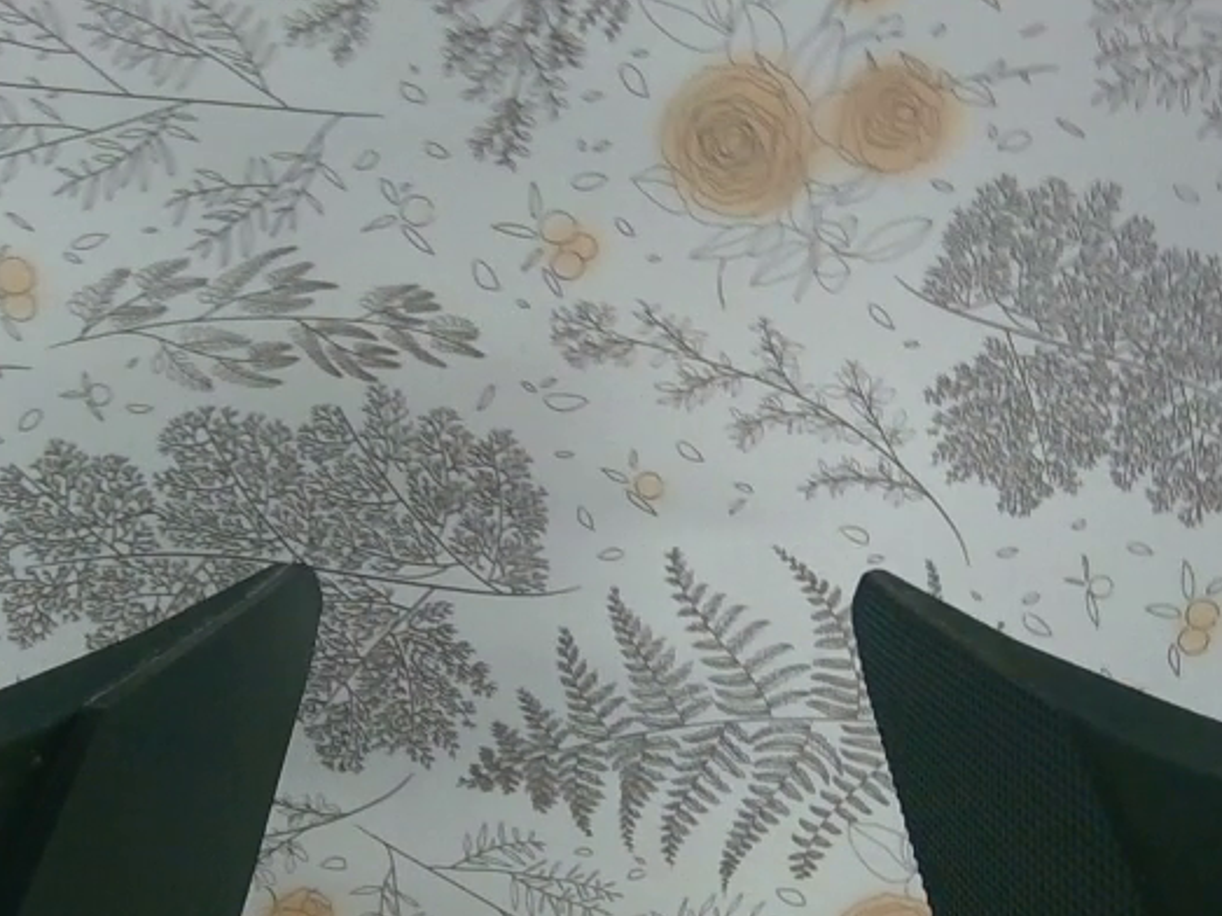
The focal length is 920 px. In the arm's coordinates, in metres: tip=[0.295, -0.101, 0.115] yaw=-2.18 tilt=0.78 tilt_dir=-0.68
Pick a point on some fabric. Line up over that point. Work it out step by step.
Fabric: pixel (596, 283)
Spot straight below the gripper: (559, 509)
Gap right in the picture ≈ 0.010 m
Gap up in the picture ≈ 0.061 m
Picture right, in the arm's axes = (cos(yaw), sin(yaw)) = (cos(-2.18), sin(-2.18)) = (-0.572, -0.820)
Picture up, in the arm's axes = (-sin(yaw), cos(yaw)) = (0.820, -0.572)
Move = gap right × picture right + gap up × picture up = 0.010 × (-0.572, -0.820) + 0.061 × (0.820, -0.572) = (0.044, -0.043) m
Goal = tip + move = (0.295, -0.101) + (0.044, -0.043) = (0.339, -0.144) m
Distance to move = √(0.044² + (-0.043)²) = 0.062 m
Lined up before the move (within 0.02 m)? 0.062 ≥ 0.02, so no
